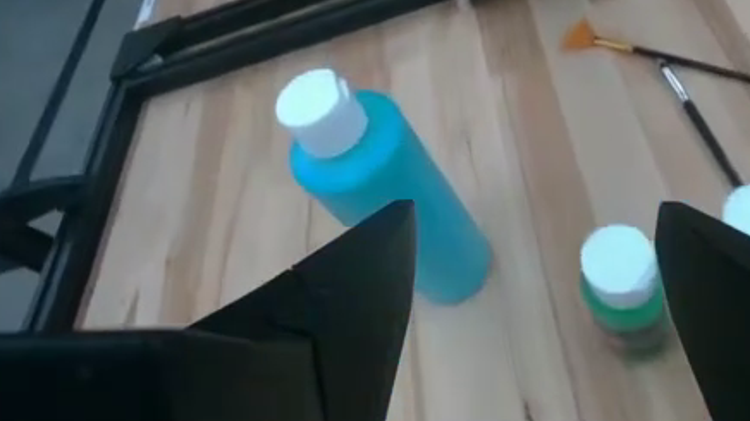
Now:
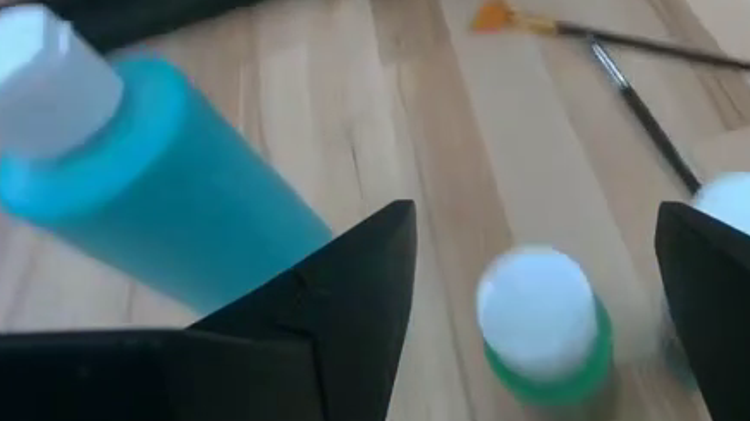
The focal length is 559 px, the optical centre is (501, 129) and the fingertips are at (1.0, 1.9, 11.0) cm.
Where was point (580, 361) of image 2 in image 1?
[646, 299]
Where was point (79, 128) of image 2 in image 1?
[346, 143]
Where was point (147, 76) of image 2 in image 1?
[380, 110]
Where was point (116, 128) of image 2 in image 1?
[362, 143]
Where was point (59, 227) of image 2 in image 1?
[327, 198]
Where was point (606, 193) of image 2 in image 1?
[668, 187]
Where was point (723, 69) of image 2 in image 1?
out of view
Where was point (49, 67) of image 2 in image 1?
[338, 110]
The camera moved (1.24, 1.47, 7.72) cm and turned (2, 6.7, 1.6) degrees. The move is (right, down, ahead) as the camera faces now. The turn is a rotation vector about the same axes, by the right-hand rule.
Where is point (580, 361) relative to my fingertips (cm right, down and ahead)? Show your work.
Same point in image 1: (646, 299)
Lens distortion: small
Without the rotation = (646, 299) rotated by (-2, -6.7, -1.6) degrees = (584, 313)
Disparity in y = 313 - 361 = -48 px
Pixels from centre = 313 - 129 = 184 px
Depth = (focal length * move down - pixels from centre * move ahead) / disparity = (559 * 1.47 - 184 * 7.72) / (-48) = (821.73 - 1420.48) / (-48) = -598.75 / (-48) = 12.5 cm
Right of the camera = (x - centre x) * depth / focal length = (580 - 501) * 12.5 / 559 = 1.8 cm
Down from the camera = (y - centre y) * depth / focal length = (361 - 129) * 12.5 / 559 = 5.2 cm
Offset = (right, down, depth) - fingertips = (1.8, 5.2, 12.5) - (1.0, 1.9, 11.0) = (0.8, 3.3, 1.5) cm
Between the fingers? no
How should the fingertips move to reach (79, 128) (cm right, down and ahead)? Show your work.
Same point in image 1: (346, 143)
Lens distortion: small
Without the rotation = (346, 143) rotated by (-2, -6.7, -1.6) degrees = (273, 169)
Disparity in x = 273 - 79 = 194 px
Pixels from centre = 273 - 501 = -228 px
Depth = (focal length * move right - pixels from centre * move ahead) / disparity = (559 * 1.24 - (-228) * 7.72) / 194 = (693.16 - (-1760.16)) / 194 = 2453.32 / 194 = 12.6 cm
Right of the camera = (x - centre x) * depth / focal length = (79 - 501) * 12.6 / 559 = -9.5 cm
Down from the camera = (y - centre y) * depth / focal length = (128 - 129) * 12.6 / 559 = 0.0 cm
Offset = (right, down, depth) - fingertips = (-9.5, 0.0, 12.6) - (1.0, 1.9, 11.0) = (-10.5, -1.9, 1.6) cm
Between the fingers? no
